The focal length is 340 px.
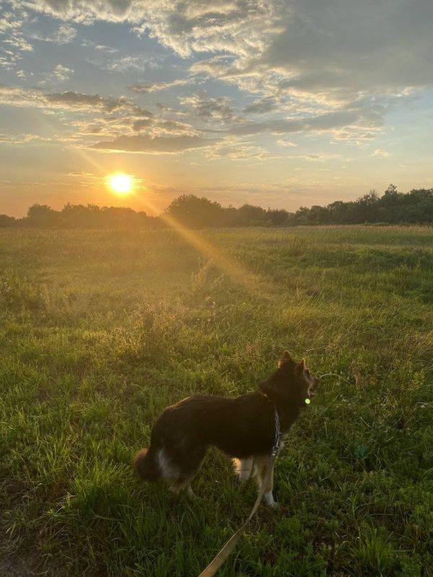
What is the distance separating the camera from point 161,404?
14.9 ft

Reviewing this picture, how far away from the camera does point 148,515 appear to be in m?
2.90

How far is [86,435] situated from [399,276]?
11.5m

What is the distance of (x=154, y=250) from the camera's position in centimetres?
1812

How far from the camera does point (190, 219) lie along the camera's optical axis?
65.8m

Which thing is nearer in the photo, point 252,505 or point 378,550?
point 378,550

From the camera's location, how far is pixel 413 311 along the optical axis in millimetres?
8359

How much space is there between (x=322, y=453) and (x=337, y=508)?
650 millimetres

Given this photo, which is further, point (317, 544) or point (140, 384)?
point (140, 384)

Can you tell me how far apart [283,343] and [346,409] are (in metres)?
2.01

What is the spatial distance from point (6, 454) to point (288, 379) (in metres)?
3.08

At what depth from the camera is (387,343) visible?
6379mm

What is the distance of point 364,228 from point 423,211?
103ft

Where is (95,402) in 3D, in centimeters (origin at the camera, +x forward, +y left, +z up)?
(450, 160, -152)

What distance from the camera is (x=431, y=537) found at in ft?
9.41

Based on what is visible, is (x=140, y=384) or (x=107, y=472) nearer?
(x=107, y=472)

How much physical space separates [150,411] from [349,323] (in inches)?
187

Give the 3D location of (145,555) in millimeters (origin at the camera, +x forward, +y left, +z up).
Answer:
(2670, 559, -2098)

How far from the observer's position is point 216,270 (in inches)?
536

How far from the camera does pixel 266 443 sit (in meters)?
3.13

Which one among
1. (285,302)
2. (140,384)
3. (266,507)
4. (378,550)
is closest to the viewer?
(378,550)

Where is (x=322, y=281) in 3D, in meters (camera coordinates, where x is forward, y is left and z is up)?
(11.34, -3.56, 0.23)

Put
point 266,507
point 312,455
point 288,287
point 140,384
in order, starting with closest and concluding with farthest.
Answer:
point 266,507, point 312,455, point 140,384, point 288,287
